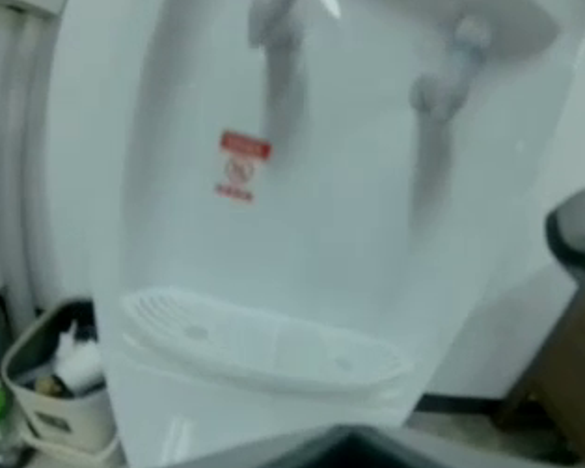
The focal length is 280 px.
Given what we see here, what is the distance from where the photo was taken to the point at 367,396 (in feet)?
0.699

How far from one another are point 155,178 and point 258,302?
121 millimetres

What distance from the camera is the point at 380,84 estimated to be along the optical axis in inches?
7.23

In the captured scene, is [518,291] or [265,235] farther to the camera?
[518,291]

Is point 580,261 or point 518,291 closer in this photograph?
point 580,261

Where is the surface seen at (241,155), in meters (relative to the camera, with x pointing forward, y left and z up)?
(0.201, 0.036, 0.055)

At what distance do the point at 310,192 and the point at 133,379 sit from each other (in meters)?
0.212

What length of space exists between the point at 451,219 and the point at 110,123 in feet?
0.824

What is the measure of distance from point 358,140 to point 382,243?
0.079 metres

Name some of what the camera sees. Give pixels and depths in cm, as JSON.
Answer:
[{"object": "drip tray", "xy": [258, 342], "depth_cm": 20.5}]

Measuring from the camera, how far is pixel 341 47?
18.0cm

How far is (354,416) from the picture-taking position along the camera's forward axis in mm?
217

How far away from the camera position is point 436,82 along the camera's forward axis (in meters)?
0.176

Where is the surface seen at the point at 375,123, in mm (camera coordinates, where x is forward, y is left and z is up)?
(191, -56, 79)

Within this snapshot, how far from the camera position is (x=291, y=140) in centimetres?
19.8

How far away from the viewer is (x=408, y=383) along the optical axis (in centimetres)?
21.5

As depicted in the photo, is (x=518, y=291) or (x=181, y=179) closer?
(x=181, y=179)

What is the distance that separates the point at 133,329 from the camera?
206mm
